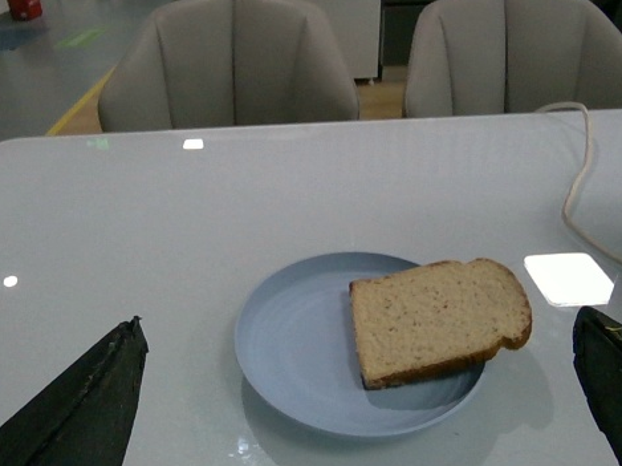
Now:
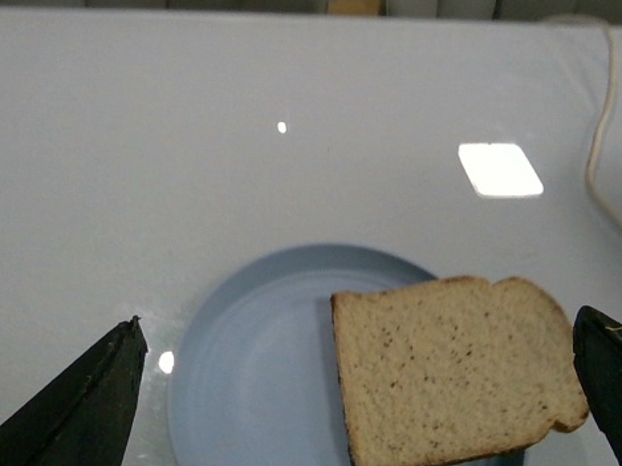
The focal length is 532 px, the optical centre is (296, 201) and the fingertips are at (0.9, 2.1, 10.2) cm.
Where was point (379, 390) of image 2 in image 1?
[381, 333]
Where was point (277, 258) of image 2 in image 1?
[309, 262]
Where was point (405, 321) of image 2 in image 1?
[401, 292]
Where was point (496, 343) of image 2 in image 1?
[465, 298]
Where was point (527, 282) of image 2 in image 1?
[489, 260]
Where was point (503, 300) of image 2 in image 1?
[471, 273]
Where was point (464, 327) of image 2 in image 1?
[443, 291]
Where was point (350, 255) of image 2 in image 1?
[367, 260]
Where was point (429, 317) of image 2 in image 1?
[418, 288]
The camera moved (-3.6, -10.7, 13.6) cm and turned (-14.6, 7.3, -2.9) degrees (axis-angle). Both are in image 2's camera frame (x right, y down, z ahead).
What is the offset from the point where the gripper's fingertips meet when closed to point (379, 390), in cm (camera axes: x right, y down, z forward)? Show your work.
Match in image 1: (381, 333)
Lens distortion: small
Without the rotation = (381, 333) rotated by (14.6, -7.3, 2.9) degrees = (308, 196)
Parallax in y = 196 − 390 = -194 px
Pixels from centre = 196 − 201 = -5 px
Depth = (focal length × move down − pixels from centre × move ahead) ÷ parallax = (532 × (-10.7) − (-5) × 13.6) ÷ (-194) = (-5692.4 − (-68)) ÷ (-194) = -5624.4 ÷ (-194) = 29.0 cm
Right of the camera = (x − centre x) × depth ÷ focal length = (379 − 296) × 29.0 ÷ 532 = 4.5 cm
Down from the camera = (y − centre y) × depth ÷ focal length = (390 − 201) × 29.0 ÷ 532 = 10.3 cm
From the fingertips = (right, down, depth) − fingertips = (4.5, 10.3, 29.0) − (0.9, 2.1, 10.2) = (3.6, 8.2, 18.8) cm
If I closed now, would that point be between the fingertips? no
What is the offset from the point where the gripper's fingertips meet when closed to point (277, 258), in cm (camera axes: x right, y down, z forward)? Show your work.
Match in image 1: (309, 262)
Lens distortion: small
Without the rotation = (309, 262) rotated by (14.6, -7.3, 2.9) degrees = (241, 124)
Parallax in y = 124 − 258 = -134 px
Pixels from centre = 124 − 201 = -77 px
Depth = (focal length × move down − pixels from centre × move ahead) ÷ parallax = (532 × (-10.7) − (-77) × 13.6) ÷ (-134) = (-5692.4 − (-1047.2)) ÷ (-134) = -4645.2 ÷ (-134) = 34.7 cm
Right of the camera = (x − centre x) × depth ÷ focal length = (277 − 296) × 34.7 ÷ 532 = -1.2 cm
Down from the camera = (y − centre y) × depth ÷ focal length = (258 − 201) × 34.7 ÷ 532 = 3.7 cm
From the fingertips = (right, down, depth) − fingertips = (-1.2, 3.7, 34.7) − (0.9, 2.1, 10.2) = (-2.1, 1.6, 24.5) cm
If I closed now, would that point be between the fingertips? no
